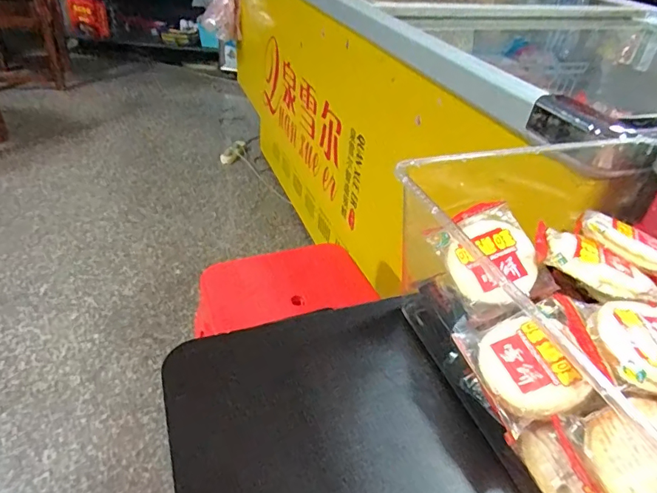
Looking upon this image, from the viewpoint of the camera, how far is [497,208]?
0.43m

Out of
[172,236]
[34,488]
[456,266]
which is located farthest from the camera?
[172,236]

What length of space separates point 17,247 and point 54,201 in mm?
319

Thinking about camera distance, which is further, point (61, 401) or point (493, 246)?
point (61, 401)

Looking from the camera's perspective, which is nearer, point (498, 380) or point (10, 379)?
point (498, 380)

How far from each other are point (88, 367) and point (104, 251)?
516mm

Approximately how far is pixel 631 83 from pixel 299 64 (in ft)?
4.80

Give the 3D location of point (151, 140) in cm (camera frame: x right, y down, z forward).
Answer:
(-91.2, -54.6, 242.6)

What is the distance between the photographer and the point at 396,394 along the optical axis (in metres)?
0.38

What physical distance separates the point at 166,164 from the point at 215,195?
1.236ft

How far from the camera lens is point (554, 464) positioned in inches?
12.21

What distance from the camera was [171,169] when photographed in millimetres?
2174

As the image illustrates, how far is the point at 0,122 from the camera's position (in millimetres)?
2123

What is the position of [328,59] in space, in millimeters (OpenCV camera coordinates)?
(1, -519, 1308)

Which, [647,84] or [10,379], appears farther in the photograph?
[647,84]

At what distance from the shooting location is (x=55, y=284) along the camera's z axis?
1.48 meters

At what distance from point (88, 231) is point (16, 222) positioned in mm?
233

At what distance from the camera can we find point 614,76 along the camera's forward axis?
2.00 meters

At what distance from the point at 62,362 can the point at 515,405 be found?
1.25 metres

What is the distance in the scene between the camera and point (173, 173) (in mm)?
2127

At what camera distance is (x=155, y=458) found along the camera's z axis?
1.07 m

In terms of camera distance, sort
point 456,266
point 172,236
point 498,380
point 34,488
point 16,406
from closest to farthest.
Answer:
point 498,380, point 456,266, point 34,488, point 16,406, point 172,236

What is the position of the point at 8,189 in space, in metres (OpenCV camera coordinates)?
(-1.261, -0.224, 1.857)
